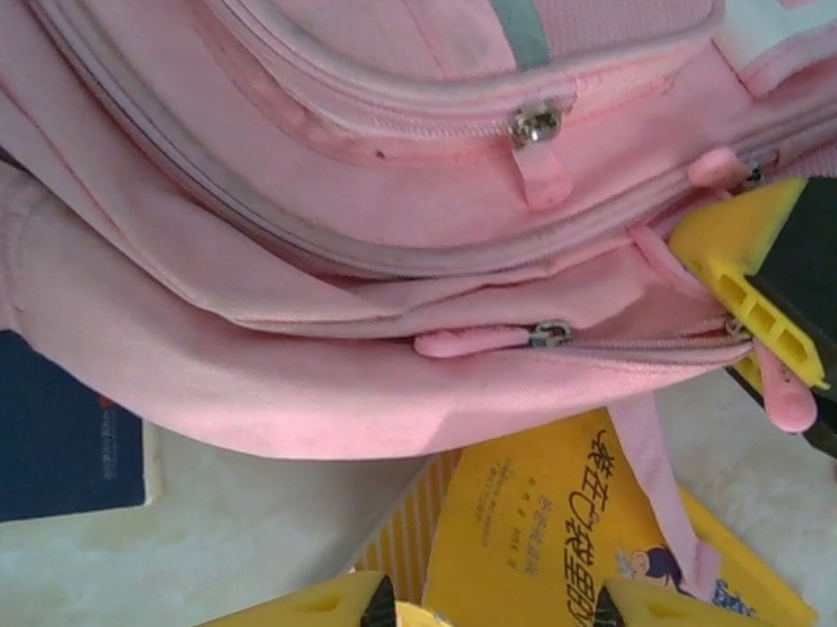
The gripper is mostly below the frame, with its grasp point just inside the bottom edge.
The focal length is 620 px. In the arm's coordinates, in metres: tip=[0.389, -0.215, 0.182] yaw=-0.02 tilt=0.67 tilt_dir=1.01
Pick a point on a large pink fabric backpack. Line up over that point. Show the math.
Large pink fabric backpack: pixel (311, 228)
Spot straight below the gripper: (337, 506)
Error right in the picture ≈ -0.024 m
Error up in the picture ≈ 0.078 m
Picture right, in the arm's axes = (cos(yaw), sin(yaw)) = (cos(-0.02), sin(-0.02)) = (1.000, -0.020)
Picture up, in the arm's axes = (-sin(yaw), cos(yaw)) = (0.020, 1.000)
Move = error right · picture right + error up · picture up = -0.024 · (1.000, -0.020) + 0.078 · (0.020, 1.000) = (-0.022, 0.078) m
Target = tip + move = (0.389, -0.215) + (-0.022, 0.078) = (0.367, -0.137) m
Length of the move = √((-0.022)² + 0.078²) = 0.081 m
Lined up before moving (within 0.02 m)? 0.081 ≥ 0.02, so no
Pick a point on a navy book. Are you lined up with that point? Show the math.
Navy book: pixel (71, 445)
Spot straight below the gripper: (337, 506)
Error right in the picture ≈ -0.088 m
Error up in the picture ≈ 0.023 m
Picture right, in the arm's axes = (cos(yaw), sin(yaw)) = (cos(-0.02), sin(-0.02)) = (1.000, -0.020)
Picture up, in the arm's axes = (-sin(yaw), cos(yaw)) = (0.020, 1.000)
Move = error right · picture right + error up · picture up = -0.088 · (1.000, -0.020) + 0.023 · (0.020, 1.000) = (-0.088, 0.025) m
Target = tip + move = (0.389, -0.215) + (-0.088, 0.025) = (0.301, -0.190) m
Length of the move = √((-0.088)² + 0.025²) = 0.091 m
Lined up (within 0.02 m)? 0.091 ≥ 0.02, so no
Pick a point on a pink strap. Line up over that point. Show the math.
Pink strap: pixel (701, 572)
Spot straight below the gripper: (337, 506)
Error right in the picture ≈ 0.155 m
Error up in the picture ≈ -0.030 m
Picture right, in the arm's axes = (cos(yaw), sin(yaw)) = (cos(-0.02), sin(-0.02)) = (1.000, -0.020)
Picture up, in the arm's axes = (-sin(yaw), cos(yaw)) = (0.020, 1.000)
Move = error right · picture right + error up · picture up = 0.155 · (1.000, -0.020) + (-0.030) · (0.020, 1.000) = (0.154, -0.033) m
Target = tip + move = (0.389, -0.215) + (0.154, -0.033) = (0.543, -0.248) m
Length of the move = √(0.154² + (-0.033)²) = 0.157 m
Lined up before moving (within 0.02 m)? 0.157 ≥ 0.02, so no
